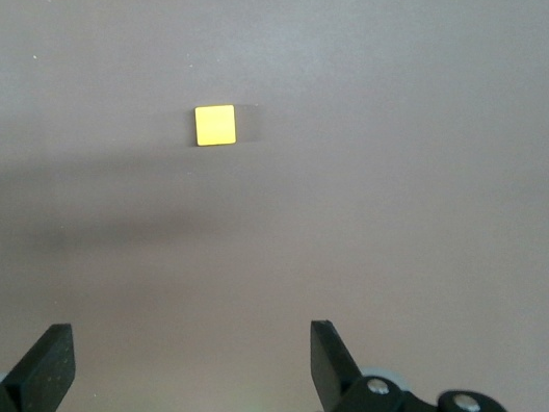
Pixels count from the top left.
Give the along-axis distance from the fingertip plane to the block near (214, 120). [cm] 37.5 cm
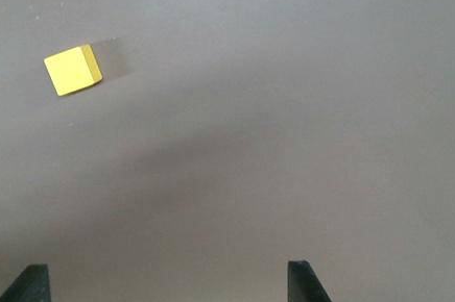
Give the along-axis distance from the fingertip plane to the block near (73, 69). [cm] 35.2 cm
